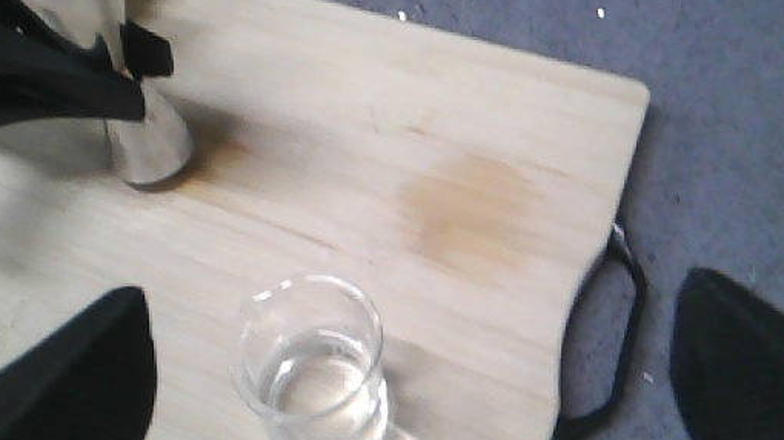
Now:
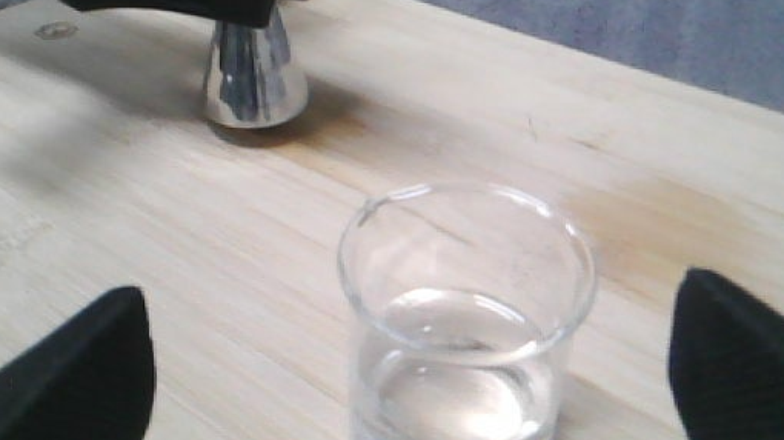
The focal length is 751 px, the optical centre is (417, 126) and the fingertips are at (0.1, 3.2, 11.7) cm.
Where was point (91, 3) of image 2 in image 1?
out of view
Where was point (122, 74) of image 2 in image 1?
[38, 135]
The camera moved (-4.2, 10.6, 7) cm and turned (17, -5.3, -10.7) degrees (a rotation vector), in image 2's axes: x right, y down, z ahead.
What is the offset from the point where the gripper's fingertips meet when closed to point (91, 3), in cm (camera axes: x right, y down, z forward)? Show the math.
In image 1: out of view, so can't triangulate
Depth ≈ 25.4 cm
Right of the camera = (x − centre x) × depth / focal length = (91 − 417) × 25.4 / 751 = -11.0 cm
Down from the camera = (y − centre y) × depth / focal length = (3 − 126) × 25.4 / 751 = -4.2 cm
From the fingertips = (right, down, depth) − fingertips = (-11.0, -4.2, 25.4) − (0.1, 3.2, 11.7) = (-11.1, -7.4, 13.7) cm
Between the fingers? no
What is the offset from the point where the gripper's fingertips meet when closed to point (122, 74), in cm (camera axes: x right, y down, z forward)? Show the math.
In image 1: (38, 135)
Lens distortion: small
Corrected for the turn = (38, 135) rotated by (-17, 5.3, 10.7) degrees = (94, 293)
Parallax in y = 293 − 74 = 219 px
Pixels from centre = 293 − 126 = 167 px
Depth = (focal length × move down − pixels from centre × move ahead) / parallax = (751 × 10.6 − 167 × 7) / 219 = (7960.6 − 1169) / 219 = 6791.6 / 219 = 31.0 cm
Right of the camera = (x − centre x) × depth / focal length = (122 − 417) × 31.0 / 751 = -12.2 cm
Down from the camera = (y − centre y) × depth / focal length = (74 − 126) × 31.0 / 751 = -2.1 cm
From the fingertips = (right, down, depth) − fingertips = (-12.2, -2.1, 31.0) − (0.1, 3.2, 11.7) = (-12.3, -5.3, 19.3) cm
Between the fingers? no
